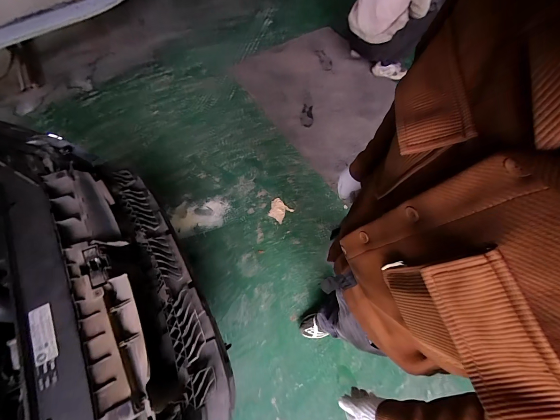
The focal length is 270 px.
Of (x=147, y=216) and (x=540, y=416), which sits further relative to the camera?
(x=147, y=216)

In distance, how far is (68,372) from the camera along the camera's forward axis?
0.600 metres

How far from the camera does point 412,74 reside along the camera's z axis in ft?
0.859

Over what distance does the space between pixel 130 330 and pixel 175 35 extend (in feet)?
7.995

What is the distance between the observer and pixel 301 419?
118.6 cm

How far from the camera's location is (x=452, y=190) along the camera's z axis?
0.214 metres

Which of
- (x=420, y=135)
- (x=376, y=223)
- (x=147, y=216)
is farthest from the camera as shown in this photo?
(x=147, y=216)

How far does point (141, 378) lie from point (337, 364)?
0.924m

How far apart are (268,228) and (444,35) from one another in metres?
1.339

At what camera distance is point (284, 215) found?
1.565 m

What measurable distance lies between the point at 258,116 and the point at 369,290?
68.28 inches

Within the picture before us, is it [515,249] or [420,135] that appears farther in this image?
[420,135]

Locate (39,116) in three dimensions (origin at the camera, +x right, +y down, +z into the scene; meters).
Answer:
(-1.751, -0.678, 1.937)

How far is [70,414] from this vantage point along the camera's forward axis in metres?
0.568

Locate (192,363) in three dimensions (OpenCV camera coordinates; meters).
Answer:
(-0.256, 0.449, 0.779)

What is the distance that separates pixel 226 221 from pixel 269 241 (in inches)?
11.22

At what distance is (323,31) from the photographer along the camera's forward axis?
7.390 ft

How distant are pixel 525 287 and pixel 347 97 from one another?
1.953m

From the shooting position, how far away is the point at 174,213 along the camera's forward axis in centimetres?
160.0

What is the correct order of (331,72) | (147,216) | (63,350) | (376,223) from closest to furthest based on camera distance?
(376,223) → (63,350) → (147,216) → (331,72)

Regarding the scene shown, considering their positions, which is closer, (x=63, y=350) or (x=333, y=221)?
(x=63, y=350)

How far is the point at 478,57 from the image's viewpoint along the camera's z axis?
215 mm

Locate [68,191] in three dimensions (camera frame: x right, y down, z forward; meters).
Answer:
(-0.676, -0.058, 0.850)
